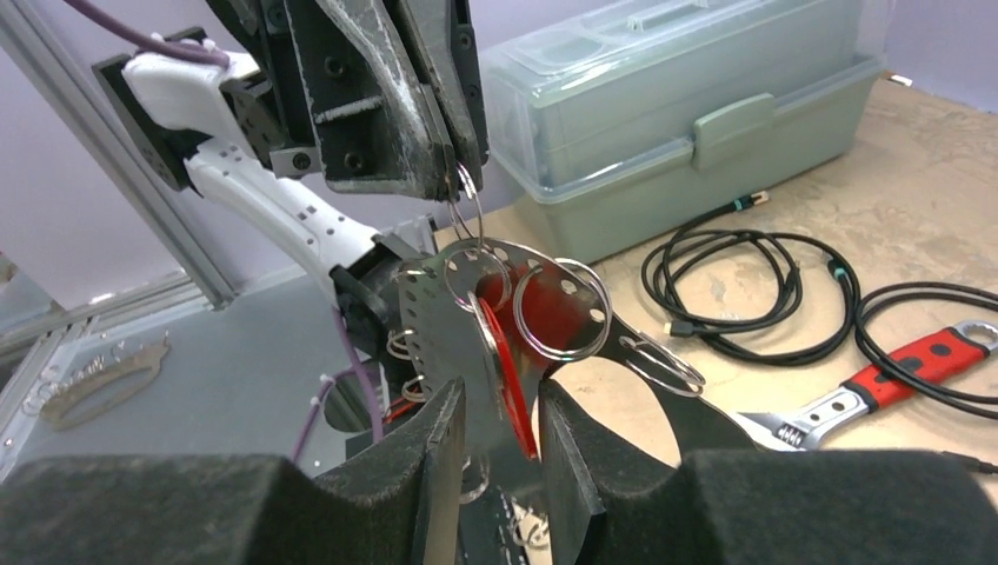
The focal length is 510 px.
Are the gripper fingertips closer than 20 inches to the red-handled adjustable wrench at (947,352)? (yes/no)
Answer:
yes
